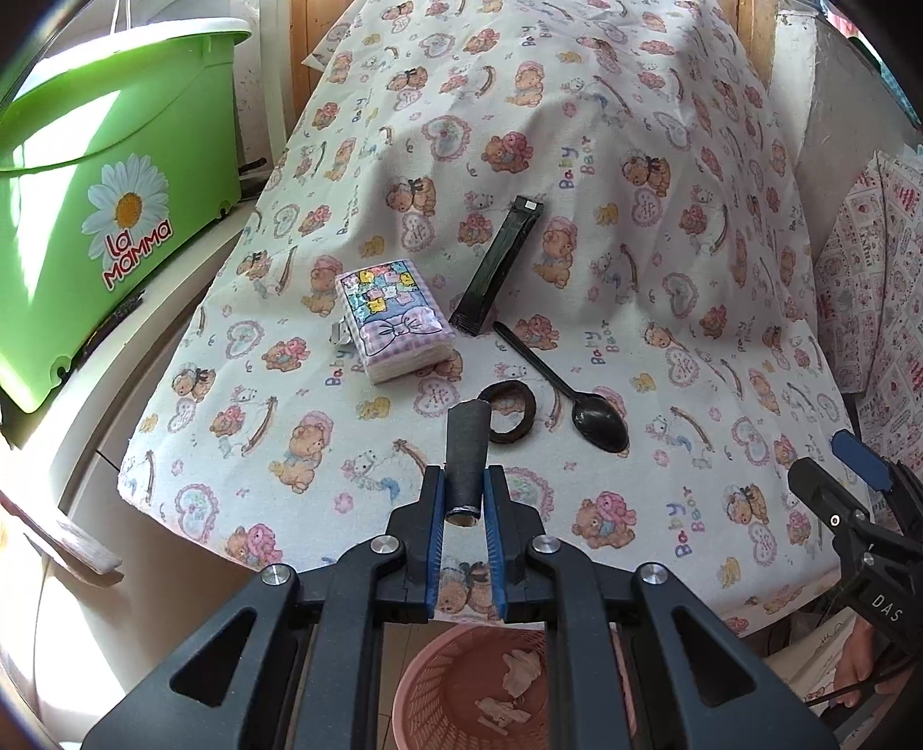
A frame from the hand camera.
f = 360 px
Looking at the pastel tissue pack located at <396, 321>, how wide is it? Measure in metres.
about 0.053 metres
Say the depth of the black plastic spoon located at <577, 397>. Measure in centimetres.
about 19.6 centimetres
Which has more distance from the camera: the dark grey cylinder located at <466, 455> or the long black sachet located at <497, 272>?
the long black sachet
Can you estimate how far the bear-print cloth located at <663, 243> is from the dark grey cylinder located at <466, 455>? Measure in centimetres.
about 21.8 centimetres
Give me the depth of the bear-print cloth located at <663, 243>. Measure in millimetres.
about 217 millimetres
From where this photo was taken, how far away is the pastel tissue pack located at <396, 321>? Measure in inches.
about 7.6 inches
